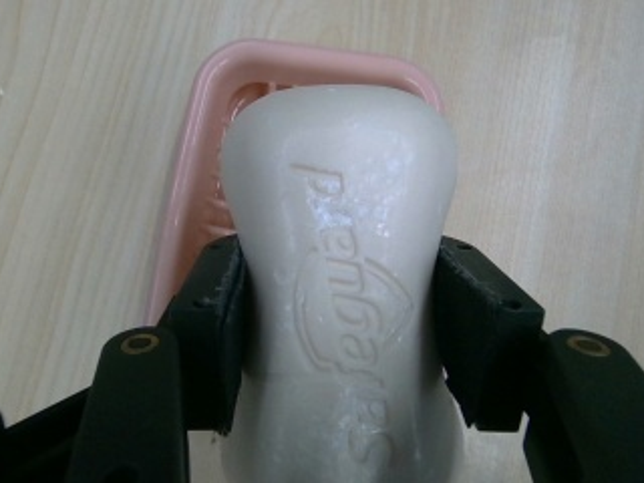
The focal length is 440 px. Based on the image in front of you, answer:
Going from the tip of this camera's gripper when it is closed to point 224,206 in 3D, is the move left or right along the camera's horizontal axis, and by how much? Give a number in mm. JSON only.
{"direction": "left", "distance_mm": 39}

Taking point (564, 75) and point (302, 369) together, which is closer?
point (302, 369)

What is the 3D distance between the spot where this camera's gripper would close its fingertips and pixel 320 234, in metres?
0.041

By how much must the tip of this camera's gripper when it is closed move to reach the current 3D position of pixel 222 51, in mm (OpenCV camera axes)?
(-38, -73, 35)

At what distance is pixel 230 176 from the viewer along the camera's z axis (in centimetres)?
8.2

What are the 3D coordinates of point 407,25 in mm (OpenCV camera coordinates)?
(35, -90, 183)

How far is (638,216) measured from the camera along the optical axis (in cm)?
17.3

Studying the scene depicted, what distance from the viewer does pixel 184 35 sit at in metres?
0.182

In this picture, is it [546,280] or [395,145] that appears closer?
[395,145]

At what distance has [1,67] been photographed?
18.0 centimetres

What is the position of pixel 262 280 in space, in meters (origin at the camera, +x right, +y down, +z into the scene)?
(-0.010, 0.007, 0.076)

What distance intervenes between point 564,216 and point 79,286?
193 millimetres

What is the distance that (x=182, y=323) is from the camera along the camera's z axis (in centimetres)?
6.7

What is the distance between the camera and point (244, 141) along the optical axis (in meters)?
0.080

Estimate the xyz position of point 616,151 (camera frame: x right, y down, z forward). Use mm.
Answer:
(115, -35, 176)

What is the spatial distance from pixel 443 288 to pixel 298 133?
39 mm

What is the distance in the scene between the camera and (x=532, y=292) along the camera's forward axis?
17.0 centimetres

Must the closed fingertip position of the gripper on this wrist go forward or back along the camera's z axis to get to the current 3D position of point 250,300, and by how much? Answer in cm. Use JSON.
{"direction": "back", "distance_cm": 3.3}

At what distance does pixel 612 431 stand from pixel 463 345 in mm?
27

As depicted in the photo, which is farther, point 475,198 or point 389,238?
point 475,198

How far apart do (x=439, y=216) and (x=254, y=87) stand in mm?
102

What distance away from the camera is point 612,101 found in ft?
0.585

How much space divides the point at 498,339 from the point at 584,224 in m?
0.129

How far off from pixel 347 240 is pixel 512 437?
133mm

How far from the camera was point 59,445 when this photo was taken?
0.060m
